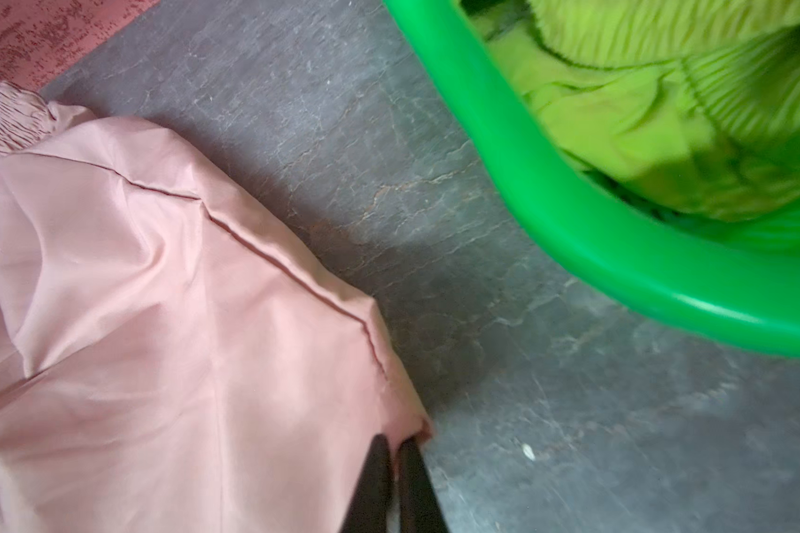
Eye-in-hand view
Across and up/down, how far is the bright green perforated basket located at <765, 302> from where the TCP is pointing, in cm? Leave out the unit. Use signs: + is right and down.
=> +6.4, -6.0
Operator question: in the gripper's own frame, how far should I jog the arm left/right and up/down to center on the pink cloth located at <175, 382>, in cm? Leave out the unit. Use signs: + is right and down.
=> -12.3, +5.0
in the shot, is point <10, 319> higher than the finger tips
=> yes
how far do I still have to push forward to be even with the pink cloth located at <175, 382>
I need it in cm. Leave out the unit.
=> 8.0
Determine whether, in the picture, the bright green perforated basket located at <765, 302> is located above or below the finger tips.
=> above
